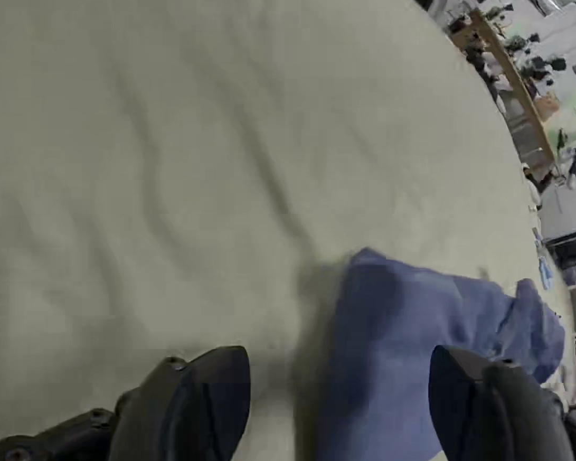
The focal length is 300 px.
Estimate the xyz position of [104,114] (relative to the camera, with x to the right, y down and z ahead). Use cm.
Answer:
(-8.5, -5.0, 11.4)

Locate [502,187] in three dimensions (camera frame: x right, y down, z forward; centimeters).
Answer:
(45.2, -8.8, 52.3)

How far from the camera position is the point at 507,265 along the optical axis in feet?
1.33

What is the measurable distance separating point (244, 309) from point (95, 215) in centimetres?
7.5

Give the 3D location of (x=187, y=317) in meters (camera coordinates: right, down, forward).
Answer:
(-0.042, 0.036, 0.118)

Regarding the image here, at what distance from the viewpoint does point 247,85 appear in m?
0.17

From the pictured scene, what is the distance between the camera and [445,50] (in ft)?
2.04

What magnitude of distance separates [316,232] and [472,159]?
0.40 m

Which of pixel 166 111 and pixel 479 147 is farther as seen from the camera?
pixel 479 147

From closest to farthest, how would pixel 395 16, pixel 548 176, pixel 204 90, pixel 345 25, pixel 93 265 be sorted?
pixel 93 265 < pixel 204 90 < pixel 345 25 < pixel 395 16 < pixel 548 176

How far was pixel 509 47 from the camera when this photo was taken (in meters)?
3.60

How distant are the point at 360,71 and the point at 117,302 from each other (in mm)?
276

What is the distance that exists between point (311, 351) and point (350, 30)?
0.32 metres

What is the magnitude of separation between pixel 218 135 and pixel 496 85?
4783 millimetres

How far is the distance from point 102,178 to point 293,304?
107 mm

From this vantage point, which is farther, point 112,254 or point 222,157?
point 222,157

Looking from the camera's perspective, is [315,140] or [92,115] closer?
[92,115]

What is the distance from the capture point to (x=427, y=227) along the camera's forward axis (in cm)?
25.2

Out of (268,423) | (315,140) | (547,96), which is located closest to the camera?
(268,423)

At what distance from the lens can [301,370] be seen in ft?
0.47

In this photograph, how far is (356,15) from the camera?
1.012 ft

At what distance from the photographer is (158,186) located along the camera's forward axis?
125 millimetres

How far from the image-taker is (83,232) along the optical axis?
0.10m
